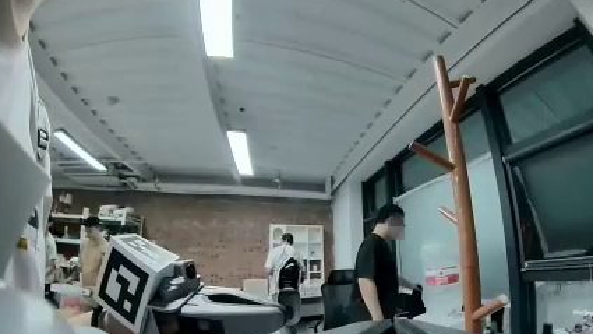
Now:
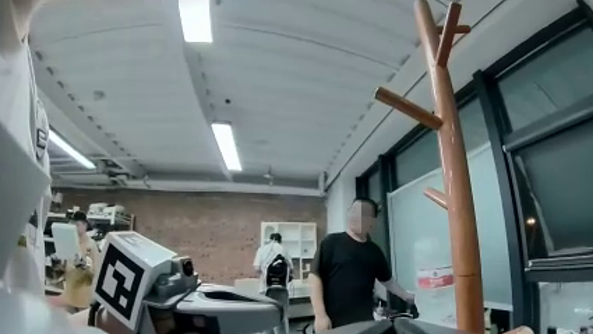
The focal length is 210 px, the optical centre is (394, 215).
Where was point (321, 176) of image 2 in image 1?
[328, 180]
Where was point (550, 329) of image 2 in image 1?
[545, 325]
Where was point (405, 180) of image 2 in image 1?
[410, 186]
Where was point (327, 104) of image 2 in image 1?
[337, 113]
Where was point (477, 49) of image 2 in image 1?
[480, 66]
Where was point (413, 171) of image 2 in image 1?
[418, 177]
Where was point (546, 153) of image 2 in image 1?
[542, 164]
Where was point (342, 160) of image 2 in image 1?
[349, 165]
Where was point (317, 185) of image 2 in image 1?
[324, 188]
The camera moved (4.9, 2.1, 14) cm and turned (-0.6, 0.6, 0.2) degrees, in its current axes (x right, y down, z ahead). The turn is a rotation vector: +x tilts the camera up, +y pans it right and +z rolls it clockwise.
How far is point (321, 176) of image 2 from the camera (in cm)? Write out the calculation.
In image 1: (328, 180)
Lens distortion: small
Corrected for the turn = (328, 180) rotated by (0.6, -0.6, -0.2) degrees = (325, 178)
Shift in x = 325 - 321 = 4 px, too small to triangulate
Depth by eye ~ 429.5 cm
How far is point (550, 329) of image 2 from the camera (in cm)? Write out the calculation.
In image 1: (545, 325)
Lens distortion: too large to triangulate
Depth by eye ~ 117.5 cm
